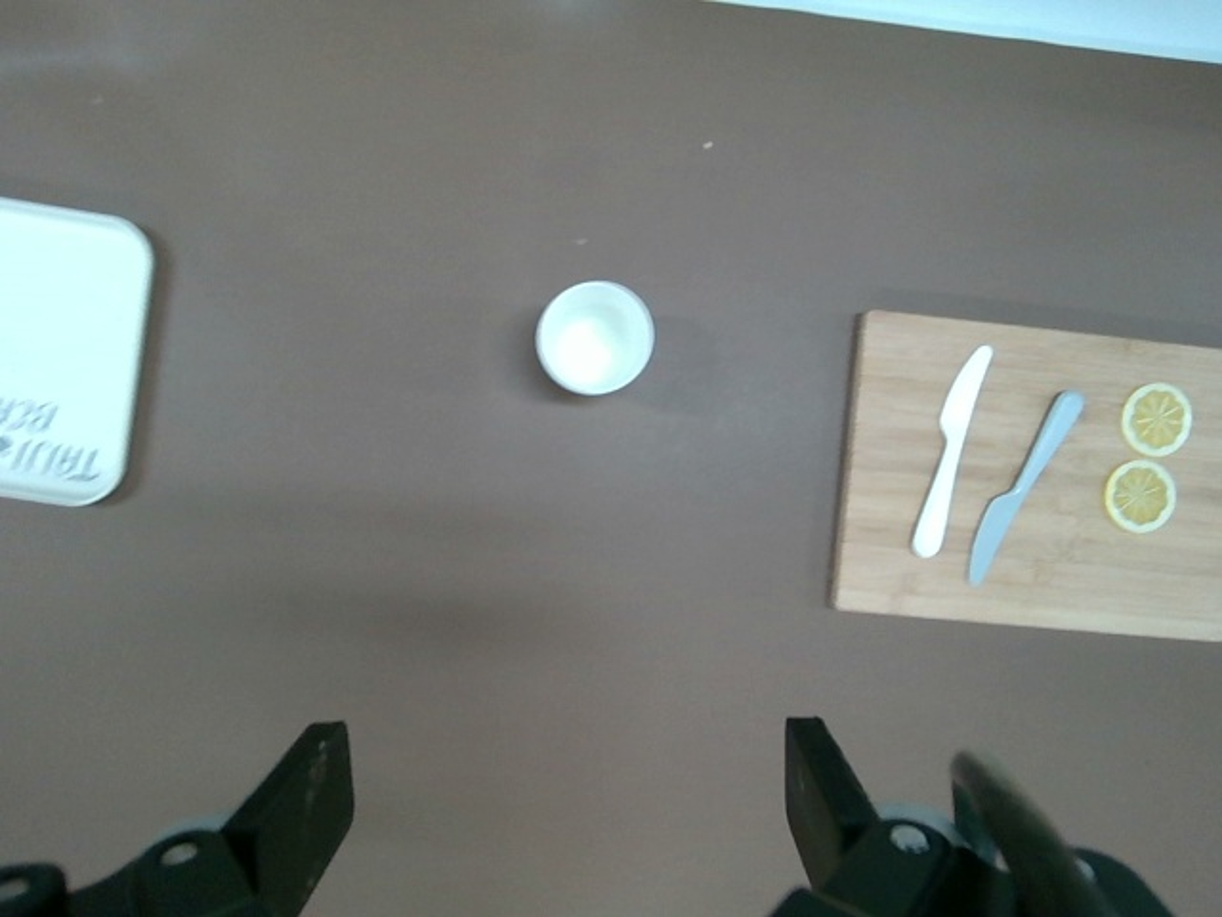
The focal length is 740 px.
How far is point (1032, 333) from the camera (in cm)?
58.6
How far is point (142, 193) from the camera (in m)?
0.563
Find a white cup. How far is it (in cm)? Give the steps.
Position in the image: (596, 329)
Opposite edges: (537, 338), (653, 338)
Size in the image = 653 − 537 = 116 px
True size ≈ 8.1 cm
Depth = focal length × true size / size in the image = 740 × 8.1 / 116 = 51.7 cm
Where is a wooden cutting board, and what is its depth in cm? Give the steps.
Position in the image: (1072, 572)
Opposite edges: (1026, 623), (1051, 330)
Size in the image = √((1051 − 1026)² + (623 − 330)²) = 294 px
True size ≈ 23.7 cm
Depth = focal length × true size / size in the image = 740 × 23.7 / 294 = 59.7 cm
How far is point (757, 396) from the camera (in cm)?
59.1
